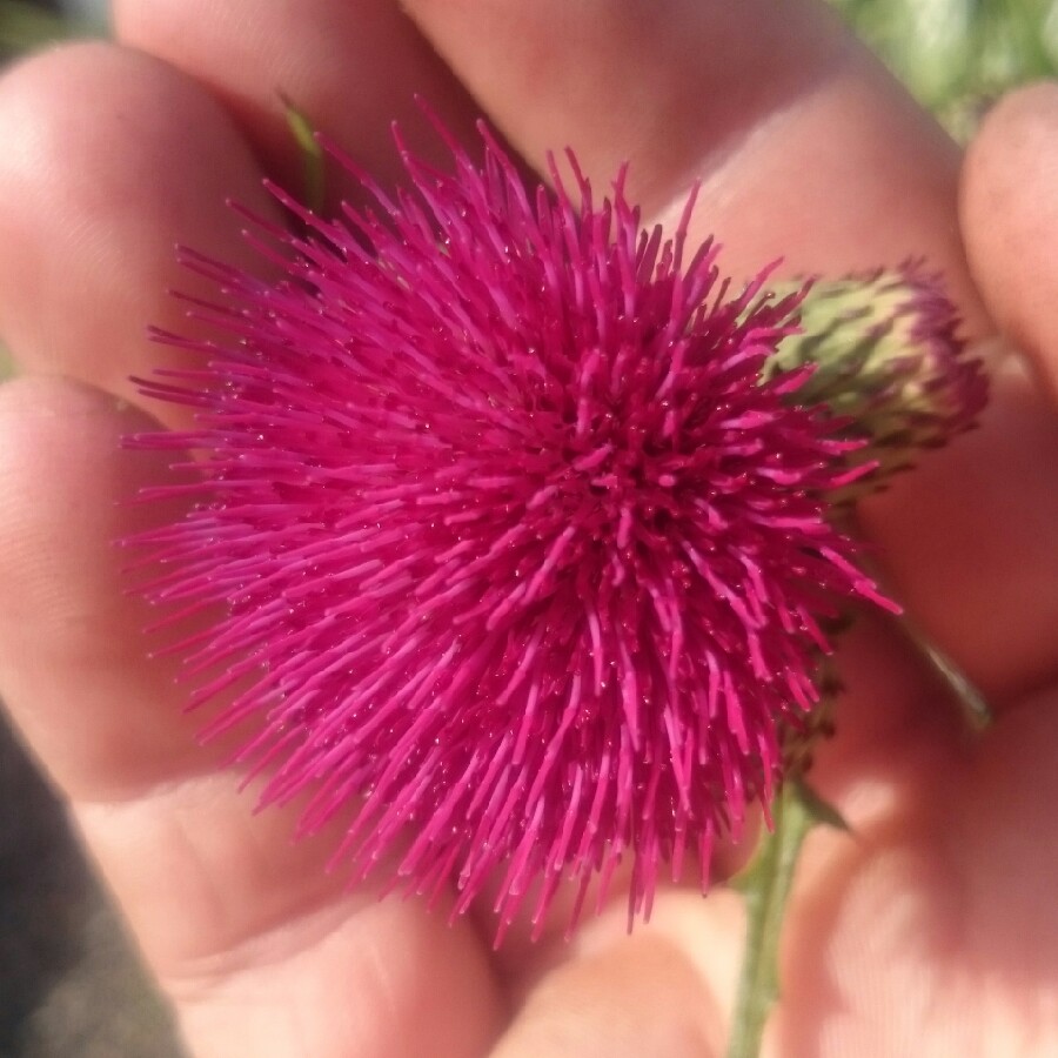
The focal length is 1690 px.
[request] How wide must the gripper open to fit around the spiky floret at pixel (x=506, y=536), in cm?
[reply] 4.5
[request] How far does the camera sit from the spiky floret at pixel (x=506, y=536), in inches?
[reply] 3.7
